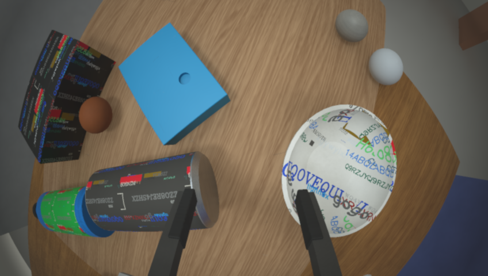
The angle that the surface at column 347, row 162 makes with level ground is 0°.
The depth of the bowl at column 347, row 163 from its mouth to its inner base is 38mm.
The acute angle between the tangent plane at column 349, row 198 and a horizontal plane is 40°.
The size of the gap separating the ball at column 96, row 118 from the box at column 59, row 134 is 7mm.
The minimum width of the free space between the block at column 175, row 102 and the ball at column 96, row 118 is 37mm.
